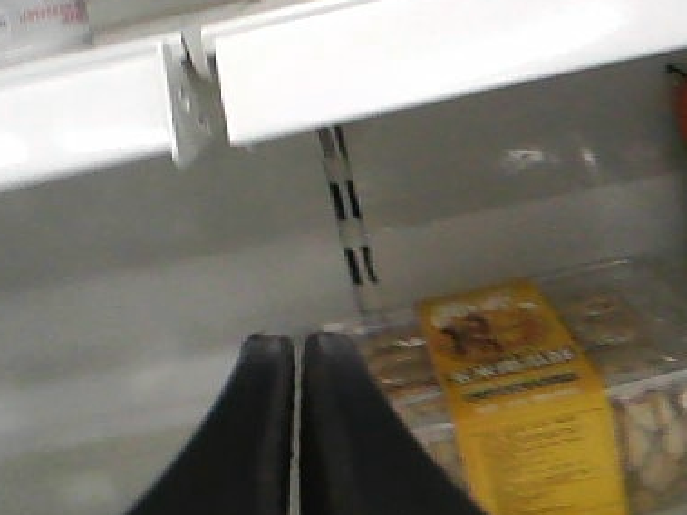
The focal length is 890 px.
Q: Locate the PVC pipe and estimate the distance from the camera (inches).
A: Not in view
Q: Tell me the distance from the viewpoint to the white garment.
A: No white garment visible
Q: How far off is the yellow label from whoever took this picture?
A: Approximately 17.2 inches
